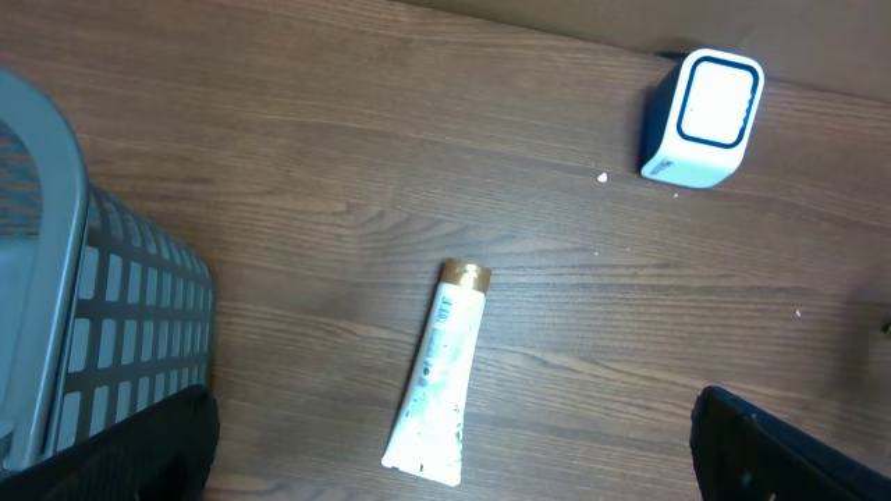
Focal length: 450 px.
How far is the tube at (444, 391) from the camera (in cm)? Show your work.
True span ≈ 20.9 cm
Edge pixels: (419, 475), (481, 268)
Span in the image = √((481 − 419)² + (475 − 268)²) = 216 px
Depth = focal length × true span ÷ span in the image = 450 × 20.9 ÷ 216 = 43.5 cm
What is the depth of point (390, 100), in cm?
51.3
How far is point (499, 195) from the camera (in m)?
0.504
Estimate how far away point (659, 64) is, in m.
0.548
